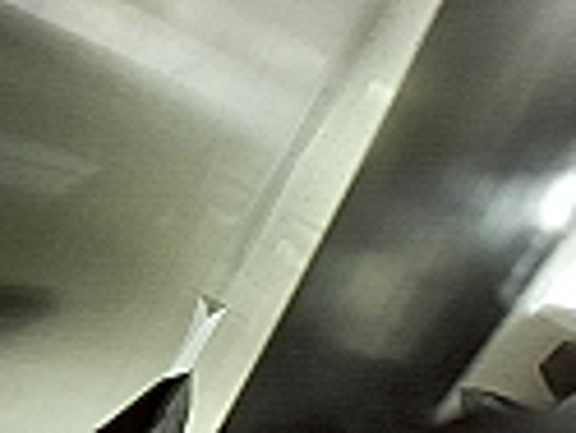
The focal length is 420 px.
What's the depth to the spot at pixel x=52, y=94? (in metres)

0.137 m

Give the depth of the spot at pixel x=154, y=412 relative to the camera. (in metres)

0.092 m

How much distance separates the camera from the spot at pixel x=57, y=108? (in metres)

0.143 m

How far is the spot at pixel x=11, y=246 from me, looking through this camera? (in metres)

0.143 m

the depth at the spot at pixel x=99, y=80? (in metres)

0.142 m

Estimate depth: the spot at pixel x=168, y=80. (in metres)

0.160 m

I'd like the distance from the camera to the spot at pixel x=20, y=200. (in metres)

0.138 m

